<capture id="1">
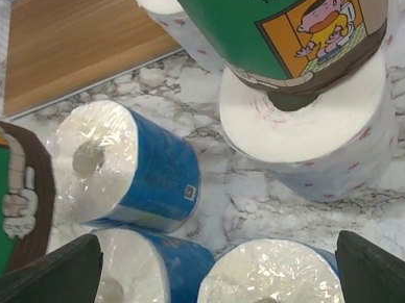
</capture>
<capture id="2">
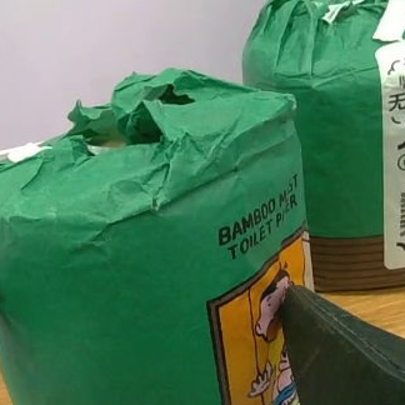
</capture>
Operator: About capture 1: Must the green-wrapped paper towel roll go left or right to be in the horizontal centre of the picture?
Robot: Left.
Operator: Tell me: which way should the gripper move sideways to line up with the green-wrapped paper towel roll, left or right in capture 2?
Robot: Right.
